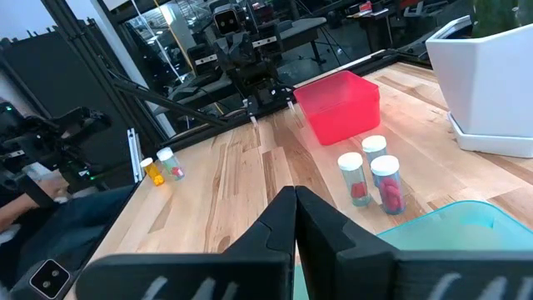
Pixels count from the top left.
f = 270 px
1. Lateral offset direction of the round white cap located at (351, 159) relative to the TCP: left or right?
I'm going with right.
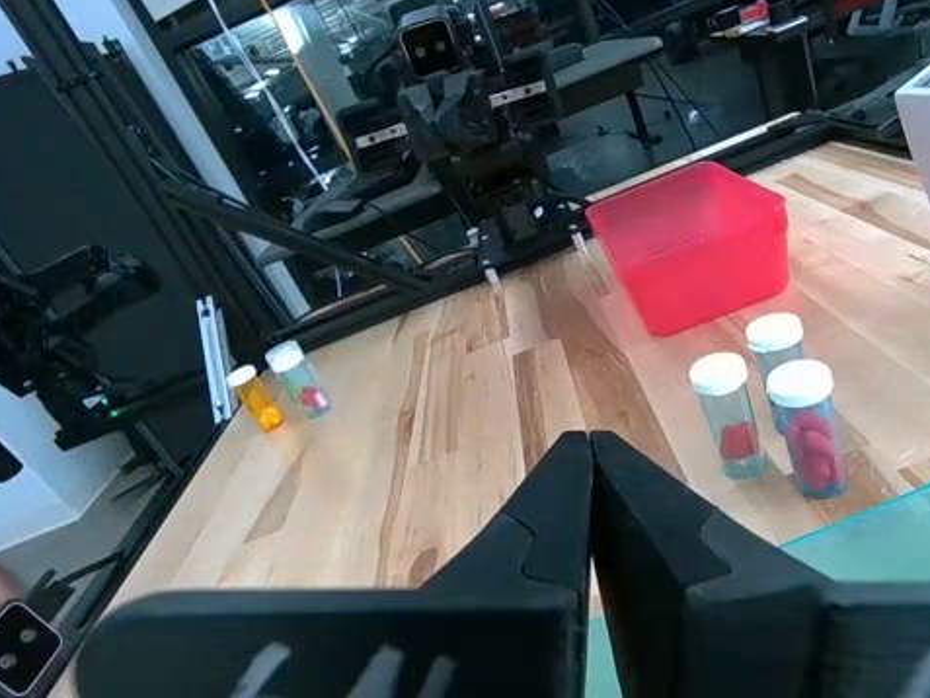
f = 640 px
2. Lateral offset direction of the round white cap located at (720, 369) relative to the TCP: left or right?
I'm going with right.
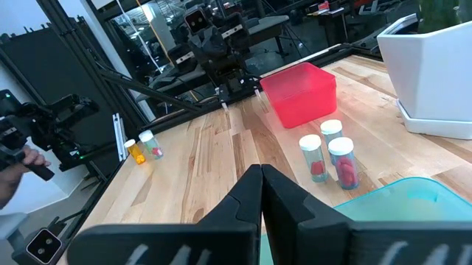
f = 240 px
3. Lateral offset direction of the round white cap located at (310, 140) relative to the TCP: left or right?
I'm going with right.
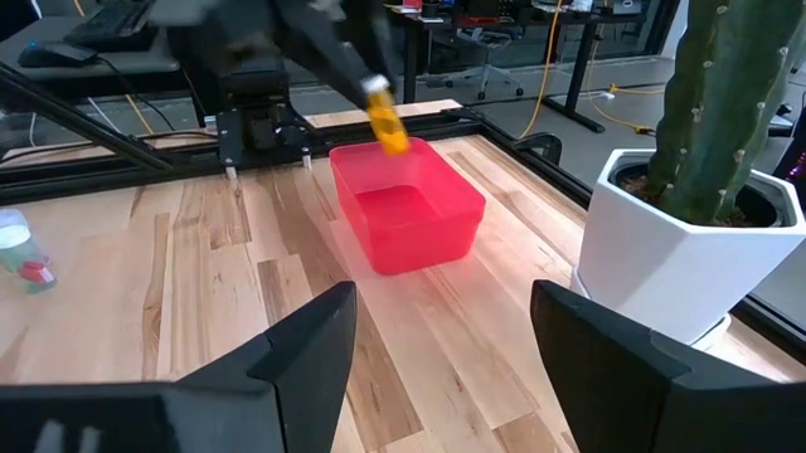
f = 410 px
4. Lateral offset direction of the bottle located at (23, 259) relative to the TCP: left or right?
I'm going with left.
